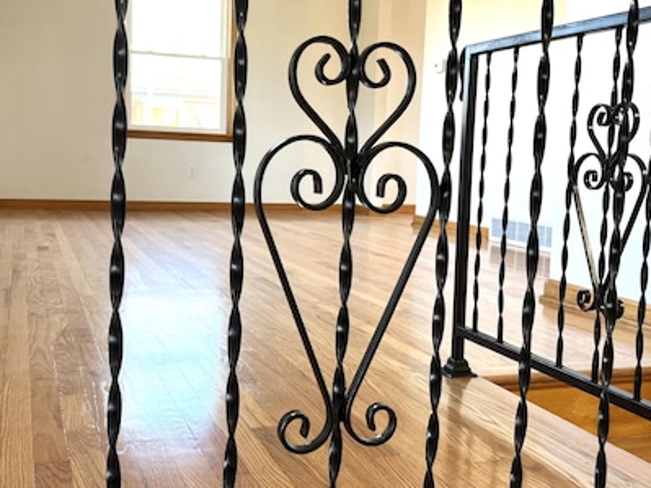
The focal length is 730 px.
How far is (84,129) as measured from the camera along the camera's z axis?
234 inches

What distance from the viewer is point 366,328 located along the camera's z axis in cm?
228

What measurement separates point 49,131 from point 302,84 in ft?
7.14

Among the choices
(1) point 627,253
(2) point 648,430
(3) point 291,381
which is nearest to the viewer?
(3) point 291,381

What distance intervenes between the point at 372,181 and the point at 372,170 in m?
0.15

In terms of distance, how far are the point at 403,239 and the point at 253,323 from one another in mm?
2737

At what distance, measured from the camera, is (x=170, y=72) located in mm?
6179

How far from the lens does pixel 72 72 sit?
5.84 metres

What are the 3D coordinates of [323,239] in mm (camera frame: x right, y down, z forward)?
(-12, -33, 4675)

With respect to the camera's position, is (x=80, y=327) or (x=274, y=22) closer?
(x=80, y=327)

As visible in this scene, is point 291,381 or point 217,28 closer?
point 291,381

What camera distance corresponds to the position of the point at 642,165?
1.47 m

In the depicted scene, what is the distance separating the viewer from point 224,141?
635 cm

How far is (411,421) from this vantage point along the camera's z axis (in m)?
1.50

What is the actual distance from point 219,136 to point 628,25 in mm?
5603

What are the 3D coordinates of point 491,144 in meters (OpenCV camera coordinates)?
(1.12, -0.67, 4.96)

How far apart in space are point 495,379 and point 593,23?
88cm

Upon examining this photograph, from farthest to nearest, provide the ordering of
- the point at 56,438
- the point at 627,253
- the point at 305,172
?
the point at 627,253, the point at 56,438, the point at 305,172

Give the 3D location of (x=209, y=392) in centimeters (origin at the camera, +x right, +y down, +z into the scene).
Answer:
(-26, 33, 161)

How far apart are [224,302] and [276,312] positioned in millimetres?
237

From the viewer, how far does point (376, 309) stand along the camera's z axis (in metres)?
2.57

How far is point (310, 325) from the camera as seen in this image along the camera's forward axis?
2.24 metres
